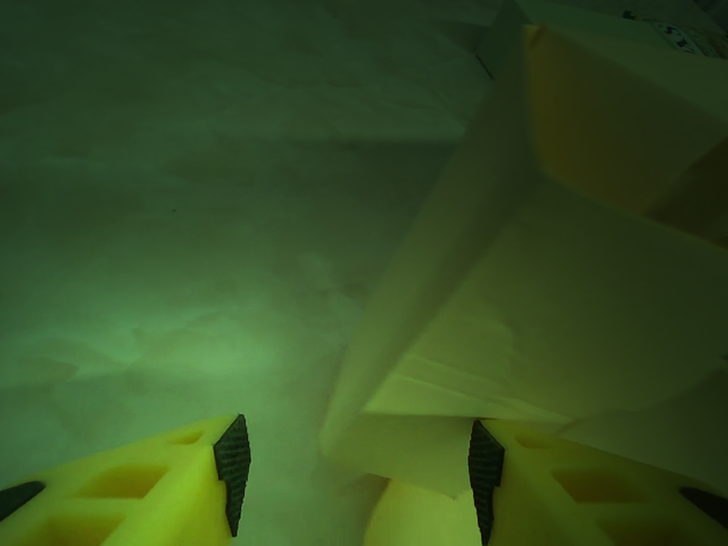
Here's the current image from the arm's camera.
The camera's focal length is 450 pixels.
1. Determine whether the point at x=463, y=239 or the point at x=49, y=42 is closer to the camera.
The point at x=463, y=239
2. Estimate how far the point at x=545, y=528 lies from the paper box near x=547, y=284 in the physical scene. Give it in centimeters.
Roughly 3.3 centimetres
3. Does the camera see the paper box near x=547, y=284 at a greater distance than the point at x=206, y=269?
Nope
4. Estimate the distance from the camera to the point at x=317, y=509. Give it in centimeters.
Roughly 12.4 centimetres
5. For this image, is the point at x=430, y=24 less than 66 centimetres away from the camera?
Yep
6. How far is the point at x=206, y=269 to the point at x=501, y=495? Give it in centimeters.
Roughly 11.2 centimetres
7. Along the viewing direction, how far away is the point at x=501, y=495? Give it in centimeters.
Roughly 7.7 centimetres
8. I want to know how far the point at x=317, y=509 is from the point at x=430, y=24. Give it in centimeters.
Roughly 29.8 centimetres
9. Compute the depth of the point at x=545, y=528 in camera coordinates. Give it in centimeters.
Roughly 6.0 centimetres
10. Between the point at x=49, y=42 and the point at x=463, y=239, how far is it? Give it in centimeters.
Roughly 19.6 centimetres
